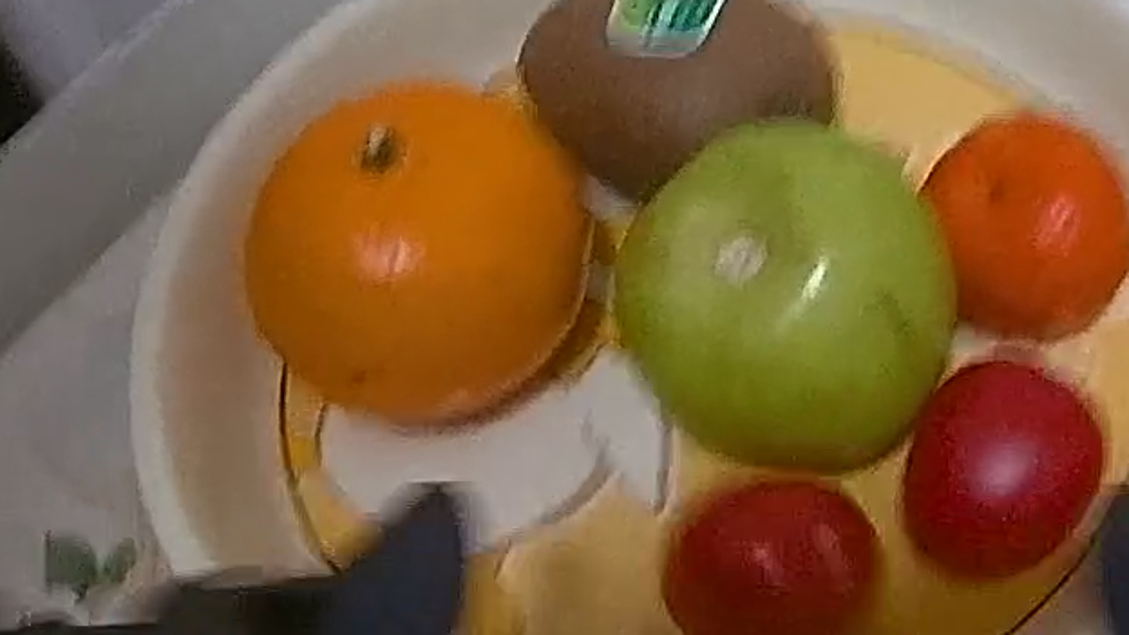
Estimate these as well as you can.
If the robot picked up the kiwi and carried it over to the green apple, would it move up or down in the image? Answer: down
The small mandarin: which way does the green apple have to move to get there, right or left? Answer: right
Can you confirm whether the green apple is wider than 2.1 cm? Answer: yes
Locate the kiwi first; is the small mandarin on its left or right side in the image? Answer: right
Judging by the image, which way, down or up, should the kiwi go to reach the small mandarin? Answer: down
